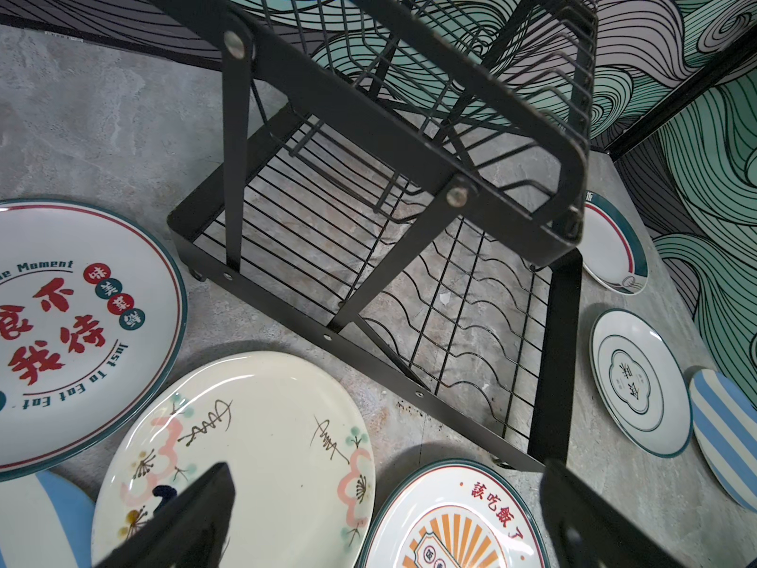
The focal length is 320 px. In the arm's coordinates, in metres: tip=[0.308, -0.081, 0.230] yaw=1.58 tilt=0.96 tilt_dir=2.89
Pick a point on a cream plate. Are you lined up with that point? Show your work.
Cream plate: at (259, 412)
Going straight down, the gripper lands at: (298, 464)
Error right in the picture ≈ -0.039 m
Error up in the picture ≈ 0.038 m
Picture right, in the arm's axes = (cos(yaw), sin(yaw)) = (cos(1.58), sin(1.58)) = (-0.009, 1.000)
Picture up, in the arm's axes = (-sin(yaw), cos(yaw)) = (-1.000, -0.009)
Move = error right × picture right + error up × picture up = -0.039 × (-0.009, 1.000) + 0.038 × (-1.000, -0.009) = (-0.038, -0.039) m
Goal = tip + move = (0.308, -0.081) + (-0.038, -0.039) = (0.270, -0.120) m
Distance to move = √((-0.038)² + (-0.039)²) = 0.054 m
Lined up (within 0.02 m)? 0.054 ≥ 0.02, so no
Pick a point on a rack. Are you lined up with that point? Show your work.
Rack: at (457, 290)
Going straight down, the gripper lands at: (298, 464)
Error right in the picture ≈ 0.183 m
Error up in the picture ≈ 0.186 m
Picture right, in the arm's axes = (cos(yaw), sin(yaw)) = (cos(1.58), sin(1.58)) = (-0.009, 1.000)
Picture up, in the arm's axes = (-sin(yaw), cos(yaw)) = (-1.000, -0.009)
Move = error right × picture right + error up × picture up = 0.183 × (-0.009, 1.000) + 0.186 × (-1.000, -0.009) = (-0.188, 0.181) m
Goal = tip + move = (0.308, -0.081) + (-0.188, 0.181) = (0.120, 0.100) m
Distance to move = √((-0.188)² + 0.181²) = 0.261 m
Lined up (within 0.02 m)? 0.261 ≥ 0.02, so no
